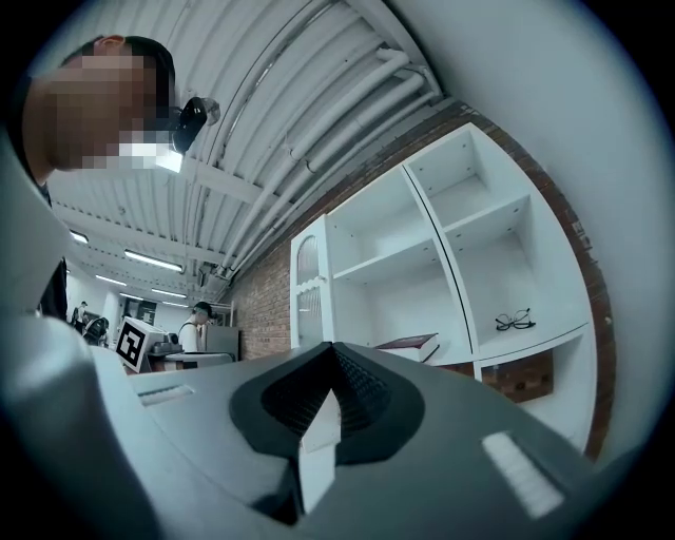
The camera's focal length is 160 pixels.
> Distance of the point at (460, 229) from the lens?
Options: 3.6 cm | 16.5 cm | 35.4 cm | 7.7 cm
35.4 cm
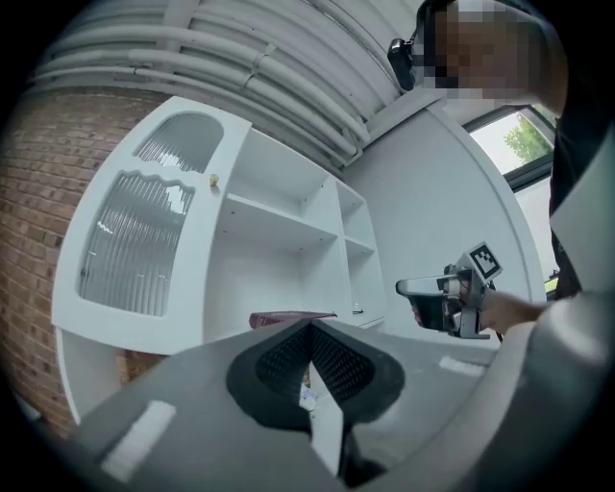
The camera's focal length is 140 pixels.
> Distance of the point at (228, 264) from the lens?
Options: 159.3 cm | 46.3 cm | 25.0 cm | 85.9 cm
46.3 cm
